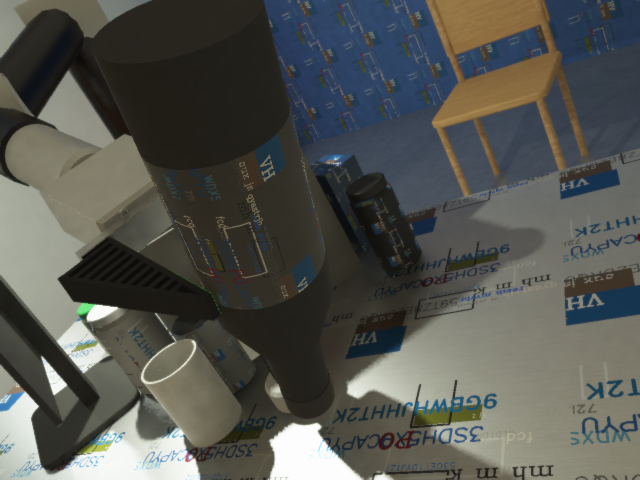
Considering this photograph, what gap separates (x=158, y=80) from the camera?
0.181m

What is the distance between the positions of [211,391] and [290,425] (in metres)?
0.108

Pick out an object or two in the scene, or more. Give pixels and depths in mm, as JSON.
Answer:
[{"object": "can", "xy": [218, 350], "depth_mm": 775}, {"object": "bottle", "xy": [229, 174], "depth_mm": 206}]

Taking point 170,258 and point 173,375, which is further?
point 170,258

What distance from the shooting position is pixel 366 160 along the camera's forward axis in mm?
3679

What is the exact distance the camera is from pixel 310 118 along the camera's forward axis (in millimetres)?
4482

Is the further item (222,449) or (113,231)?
(222,449)

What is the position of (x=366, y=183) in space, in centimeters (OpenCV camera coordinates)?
(6.6, -8.0, 83.4)

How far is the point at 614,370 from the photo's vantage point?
54.8cm

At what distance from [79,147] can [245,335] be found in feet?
0.547

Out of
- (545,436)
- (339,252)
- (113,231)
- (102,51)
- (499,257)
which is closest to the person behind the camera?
(102,51)

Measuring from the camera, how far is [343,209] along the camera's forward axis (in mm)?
949

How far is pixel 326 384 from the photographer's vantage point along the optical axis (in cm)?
33.4

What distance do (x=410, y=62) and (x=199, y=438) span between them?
3528mm

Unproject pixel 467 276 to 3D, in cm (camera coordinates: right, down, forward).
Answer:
(19.7, 4.9, 78.6)

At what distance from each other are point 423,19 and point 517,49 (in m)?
0.605

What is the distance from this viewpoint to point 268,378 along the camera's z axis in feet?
2.417

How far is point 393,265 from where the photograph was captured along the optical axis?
86.5cm
